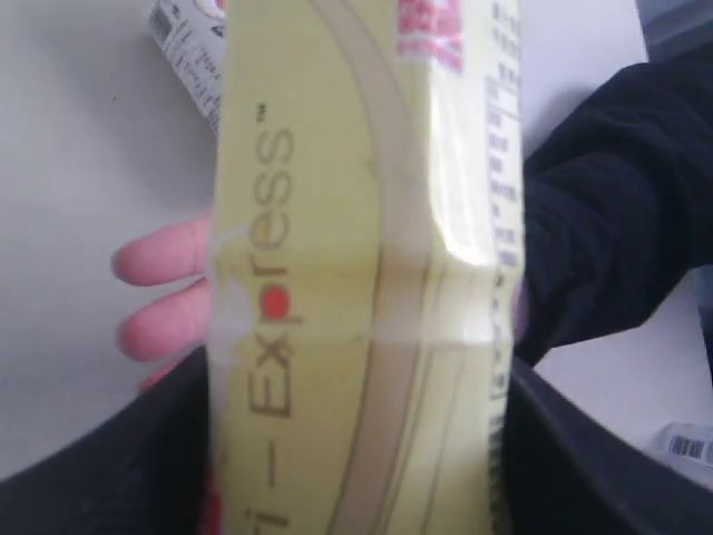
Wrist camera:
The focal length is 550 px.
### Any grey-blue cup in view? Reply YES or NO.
NO

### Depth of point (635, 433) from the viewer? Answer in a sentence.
It's roughly 47.5cm from the lens.

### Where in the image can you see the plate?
No plate in view, so I can't say.

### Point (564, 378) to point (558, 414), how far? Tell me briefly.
38.4cm or so.

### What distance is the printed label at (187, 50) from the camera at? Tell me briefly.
Depth: 27.9cm.

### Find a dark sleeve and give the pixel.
(624, 201)

